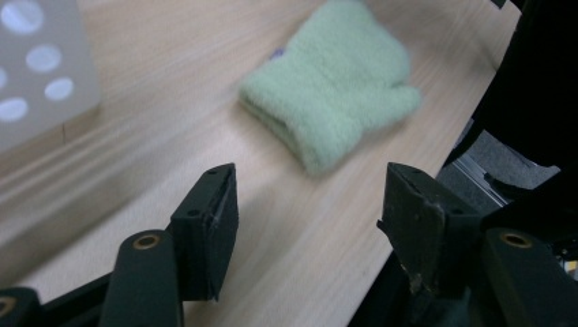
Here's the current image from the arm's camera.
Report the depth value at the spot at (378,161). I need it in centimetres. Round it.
Its depth is about 17 centimeters.
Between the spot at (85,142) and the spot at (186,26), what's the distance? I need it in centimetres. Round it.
Straight line: 8 centimeters.
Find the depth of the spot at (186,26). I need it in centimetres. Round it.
I'd say 16 centimeters.
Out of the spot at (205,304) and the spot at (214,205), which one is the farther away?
It's the spot at (205,304).
